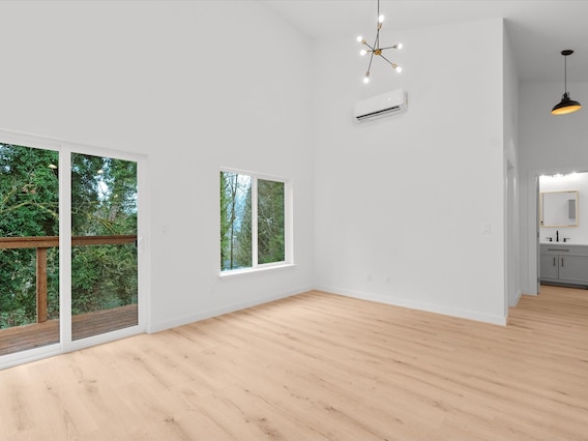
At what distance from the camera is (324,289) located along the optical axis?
545 cm

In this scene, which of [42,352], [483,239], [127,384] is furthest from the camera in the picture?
[483,239]

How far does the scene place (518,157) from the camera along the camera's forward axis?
214 inches

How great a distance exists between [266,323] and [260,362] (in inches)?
41.6

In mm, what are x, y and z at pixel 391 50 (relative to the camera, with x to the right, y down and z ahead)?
(1381, -2415, 4624)

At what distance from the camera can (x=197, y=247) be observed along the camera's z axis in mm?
3835

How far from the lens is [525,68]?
4.96 meters

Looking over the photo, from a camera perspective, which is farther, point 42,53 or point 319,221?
point 319,221

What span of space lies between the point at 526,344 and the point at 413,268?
1525mm

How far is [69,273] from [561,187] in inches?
325

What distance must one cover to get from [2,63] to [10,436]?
8.76 ft

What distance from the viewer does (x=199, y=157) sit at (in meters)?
3.87

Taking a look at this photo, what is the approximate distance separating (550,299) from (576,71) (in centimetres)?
339

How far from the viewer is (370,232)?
4.94 meters

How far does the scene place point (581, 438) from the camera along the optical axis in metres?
1.82

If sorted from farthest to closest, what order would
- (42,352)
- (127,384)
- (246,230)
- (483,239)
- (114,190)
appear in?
(246,230), (483,239), (114,190), (42,352), (127,384)

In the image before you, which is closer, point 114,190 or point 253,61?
point 114,190

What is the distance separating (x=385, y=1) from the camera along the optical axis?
4.02m

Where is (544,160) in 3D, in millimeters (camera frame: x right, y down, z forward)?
(4028, -960, 5354)

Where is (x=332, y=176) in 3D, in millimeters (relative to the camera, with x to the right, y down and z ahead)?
(636, -728, 5363)

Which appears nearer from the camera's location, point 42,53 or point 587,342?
point 42,53

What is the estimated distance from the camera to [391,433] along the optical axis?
1826mm

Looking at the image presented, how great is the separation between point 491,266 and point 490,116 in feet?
5.86
